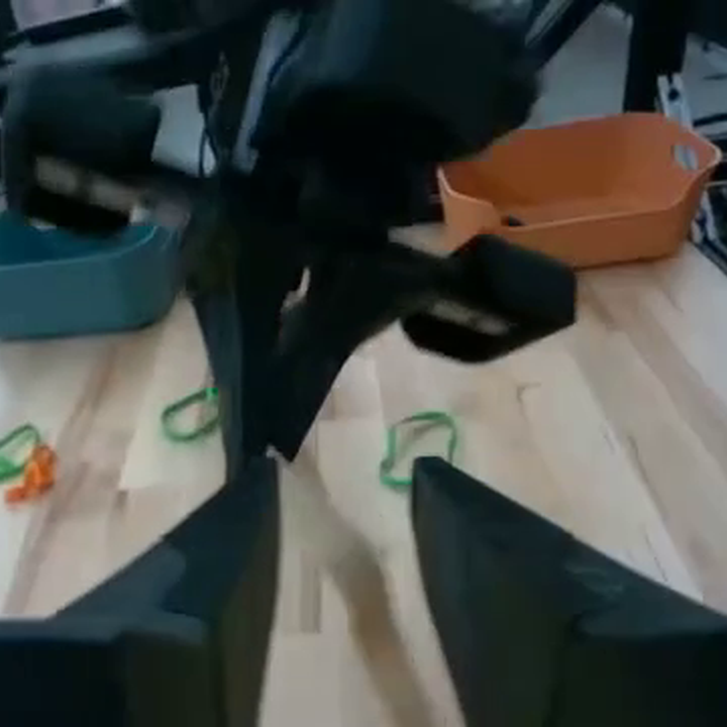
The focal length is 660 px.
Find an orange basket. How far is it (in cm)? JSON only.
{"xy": [580, 190], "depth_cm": 61.9}
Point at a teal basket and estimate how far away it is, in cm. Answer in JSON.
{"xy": [47, 283], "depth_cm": 54.4}
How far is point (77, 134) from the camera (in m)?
0.173
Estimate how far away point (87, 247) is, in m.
0.670
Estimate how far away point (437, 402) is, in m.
0.436
